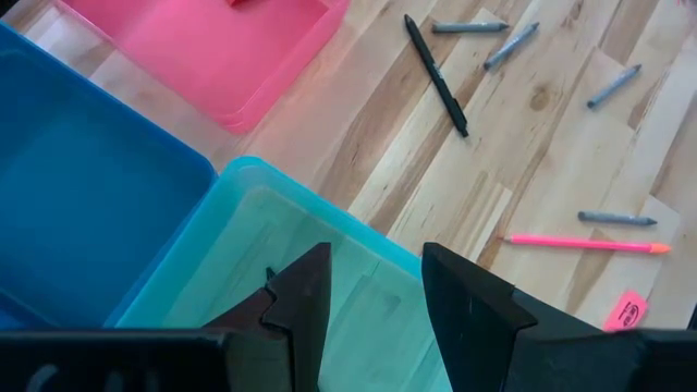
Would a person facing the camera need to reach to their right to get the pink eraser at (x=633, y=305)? No.
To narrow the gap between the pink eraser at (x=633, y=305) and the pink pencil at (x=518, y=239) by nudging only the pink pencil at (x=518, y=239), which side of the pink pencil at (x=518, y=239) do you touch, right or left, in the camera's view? Left.
